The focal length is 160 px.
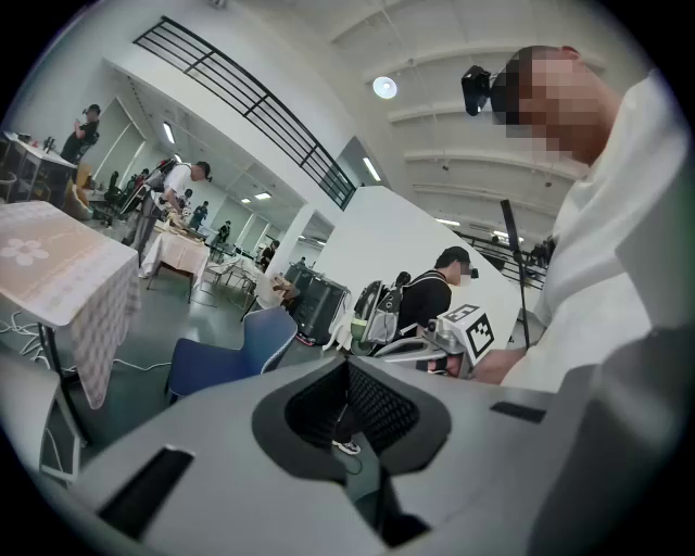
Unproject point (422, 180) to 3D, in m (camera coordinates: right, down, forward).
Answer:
(2.908, -3.695, 5.439)

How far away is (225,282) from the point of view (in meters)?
3.04

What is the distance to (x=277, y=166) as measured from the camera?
269.8 centimetres

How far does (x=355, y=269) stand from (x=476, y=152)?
4.82 meters

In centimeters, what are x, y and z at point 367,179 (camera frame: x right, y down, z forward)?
(75.0, -357.0, 547.3)

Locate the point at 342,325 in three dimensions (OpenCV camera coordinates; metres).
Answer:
(-0.071, 0.762, 2.513)

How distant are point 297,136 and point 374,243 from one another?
2.90 m

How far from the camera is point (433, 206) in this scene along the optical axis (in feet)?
20.81

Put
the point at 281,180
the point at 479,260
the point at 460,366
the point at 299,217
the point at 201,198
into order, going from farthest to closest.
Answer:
the point at 201,198 → the point at 299,217 → the point at 281,180 → the point at 479,260 → the point at 460,366

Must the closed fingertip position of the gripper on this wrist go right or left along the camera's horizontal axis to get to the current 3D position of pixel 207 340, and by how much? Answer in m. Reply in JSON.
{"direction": "left", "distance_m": 1.364}

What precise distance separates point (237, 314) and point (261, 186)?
11.900 feet

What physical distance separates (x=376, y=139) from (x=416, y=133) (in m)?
1.28

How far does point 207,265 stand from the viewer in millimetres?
1708

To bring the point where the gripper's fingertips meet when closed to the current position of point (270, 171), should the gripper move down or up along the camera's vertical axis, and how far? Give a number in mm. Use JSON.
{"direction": "up", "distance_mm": 2090}

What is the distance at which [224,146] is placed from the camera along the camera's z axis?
7.886ft

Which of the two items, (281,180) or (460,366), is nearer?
(460,366)

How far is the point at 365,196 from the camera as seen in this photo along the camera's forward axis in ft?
12.94

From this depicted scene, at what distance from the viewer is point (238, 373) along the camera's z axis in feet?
2.31

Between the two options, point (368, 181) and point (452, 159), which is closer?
point (452, 159)

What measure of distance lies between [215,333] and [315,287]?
5.005 feet

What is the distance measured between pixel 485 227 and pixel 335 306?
6484mm

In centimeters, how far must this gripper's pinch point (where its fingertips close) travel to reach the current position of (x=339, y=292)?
247.9

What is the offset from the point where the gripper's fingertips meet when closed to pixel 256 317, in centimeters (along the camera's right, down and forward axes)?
(-53.9, 18.7, 76.9)

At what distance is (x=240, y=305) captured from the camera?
2455 millimetres

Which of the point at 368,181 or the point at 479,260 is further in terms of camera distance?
the point at 368,181

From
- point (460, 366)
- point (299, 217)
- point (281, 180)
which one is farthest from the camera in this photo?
point (299, 217)

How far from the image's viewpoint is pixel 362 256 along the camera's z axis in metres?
3.37
